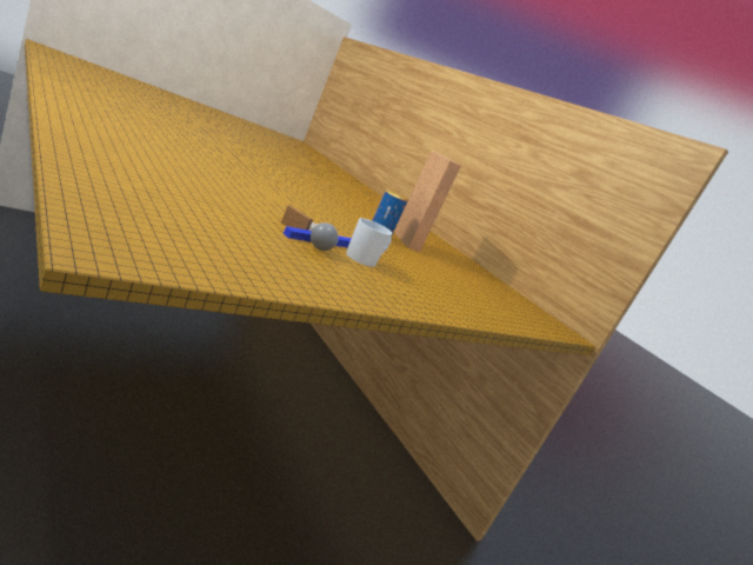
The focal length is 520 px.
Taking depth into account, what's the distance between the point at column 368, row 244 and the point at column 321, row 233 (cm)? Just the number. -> 10.8
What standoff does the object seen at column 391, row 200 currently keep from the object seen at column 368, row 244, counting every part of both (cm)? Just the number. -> 21.3
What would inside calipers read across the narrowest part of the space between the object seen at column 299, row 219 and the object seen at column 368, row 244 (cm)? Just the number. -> 8.9
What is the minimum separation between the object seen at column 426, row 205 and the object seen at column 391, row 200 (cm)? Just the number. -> 5.0
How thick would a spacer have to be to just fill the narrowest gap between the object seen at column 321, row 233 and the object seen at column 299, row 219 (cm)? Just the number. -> 3.0
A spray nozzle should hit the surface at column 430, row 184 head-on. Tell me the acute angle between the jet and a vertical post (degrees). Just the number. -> 90
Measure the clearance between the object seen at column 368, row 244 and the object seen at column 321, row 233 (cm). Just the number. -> 4.3
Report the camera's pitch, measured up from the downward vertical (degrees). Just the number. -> 73
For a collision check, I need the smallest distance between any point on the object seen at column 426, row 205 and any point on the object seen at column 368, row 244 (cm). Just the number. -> 25.7
